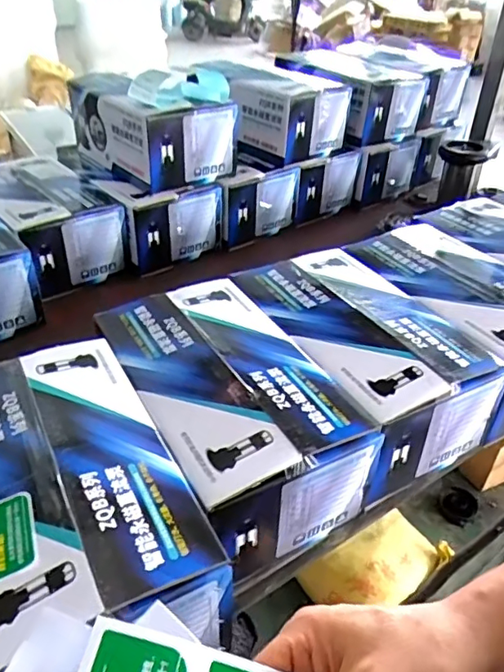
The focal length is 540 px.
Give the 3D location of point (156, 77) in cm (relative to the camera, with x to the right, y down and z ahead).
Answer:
(-19.6, -53.1, 111.5)

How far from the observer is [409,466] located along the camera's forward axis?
74.1 cm

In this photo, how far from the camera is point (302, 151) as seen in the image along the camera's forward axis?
4.374 ft

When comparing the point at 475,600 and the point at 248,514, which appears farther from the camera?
the point at 248,514

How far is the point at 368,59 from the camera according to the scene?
1588 millimetres

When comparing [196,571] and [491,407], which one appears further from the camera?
[491,407]

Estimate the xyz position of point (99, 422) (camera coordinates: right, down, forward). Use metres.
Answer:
(-0.176, 0.100, 0.627)

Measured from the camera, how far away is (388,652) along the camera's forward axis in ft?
0.873

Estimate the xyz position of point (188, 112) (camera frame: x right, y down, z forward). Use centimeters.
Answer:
(-12.9, -45.4, 110.3)

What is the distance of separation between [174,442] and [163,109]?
2.479 ft

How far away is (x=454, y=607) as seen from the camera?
11.67 inches

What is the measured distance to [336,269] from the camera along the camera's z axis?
0.932 meters

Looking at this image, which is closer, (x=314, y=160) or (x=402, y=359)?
(x=402, y=359)

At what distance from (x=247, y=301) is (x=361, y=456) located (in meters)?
0.319

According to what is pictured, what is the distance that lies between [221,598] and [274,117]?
3.395 ft

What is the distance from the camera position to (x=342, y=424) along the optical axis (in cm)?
64.2

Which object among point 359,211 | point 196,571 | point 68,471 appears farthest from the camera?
point 359,211

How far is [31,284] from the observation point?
3.313ft

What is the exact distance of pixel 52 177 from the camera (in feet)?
4.078

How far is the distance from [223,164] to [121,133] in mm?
225

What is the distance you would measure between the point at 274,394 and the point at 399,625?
395mm

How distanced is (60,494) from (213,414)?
0.188 metres

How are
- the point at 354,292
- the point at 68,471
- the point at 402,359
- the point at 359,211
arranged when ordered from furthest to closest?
the point at 359,211, the point at 354,292, the point at 402,359, the point at 68,471
